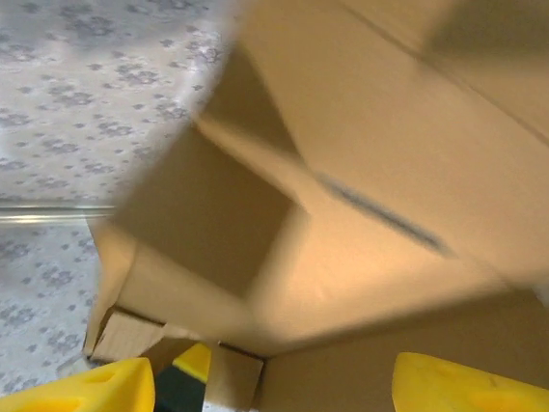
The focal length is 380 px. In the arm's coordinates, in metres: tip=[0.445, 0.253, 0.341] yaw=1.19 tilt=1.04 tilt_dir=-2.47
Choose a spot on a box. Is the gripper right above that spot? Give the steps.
Box: at (363, 203)
Going straight down, the gripper lands at: (494, 312)
Offset right in the picture ≈ -0.022 m
Offset up in the picture ≈ 0.045 m
Picture right, in the arm's axes = (cos(yaw), sin(yaw)) = (cos(1.19), sin(1.19)) = (0.372, 0.928)
Picture up, in the arm's axes = (-sin(yaw), cos(yaw)) = (-0.928, 0.372)
Move = offset right · picture right + offset up · picture up = -0.022 · (0.372, 0.928) + 0.045 · (-0.928, 0.372) = (-0.050, -0.004) m
New position = tip + move = (0.445, 0.253) + (-0.050, -0.004) = (0.395, 0.249) m
Distance to move = √((-0.050)² + (-0.004)²) = 0.050 m
Lined up (within 0.02 m)? 0.050 ≥ 0.02, so no
